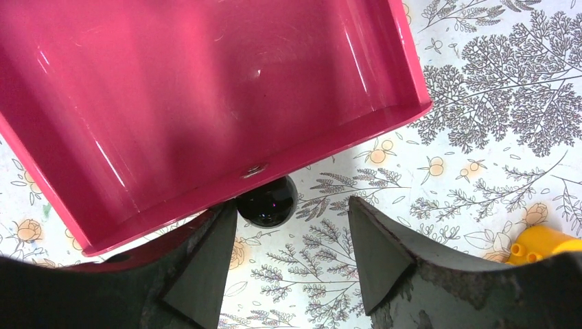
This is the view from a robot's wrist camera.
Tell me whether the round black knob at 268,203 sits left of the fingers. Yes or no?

Yes

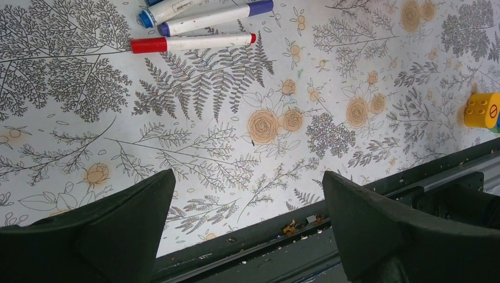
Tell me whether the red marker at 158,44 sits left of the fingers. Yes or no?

Yes

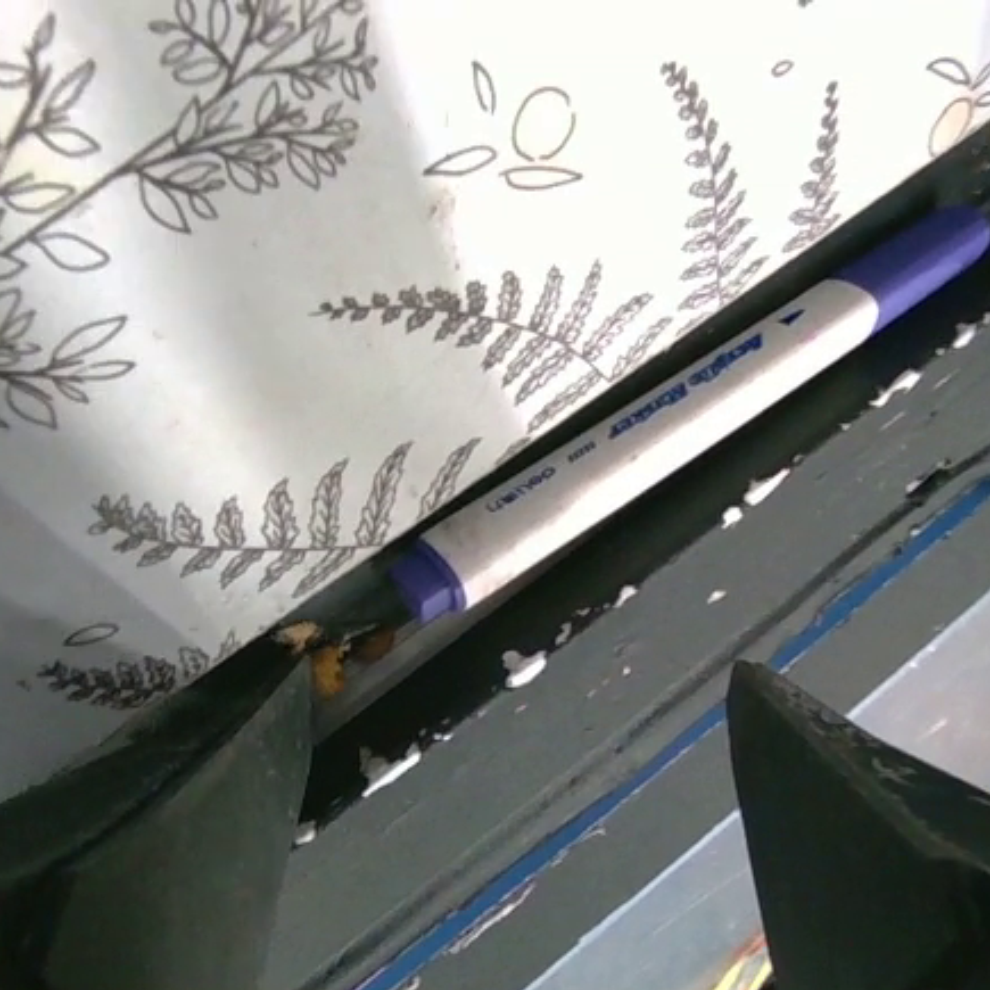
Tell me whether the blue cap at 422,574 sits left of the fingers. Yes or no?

Yes

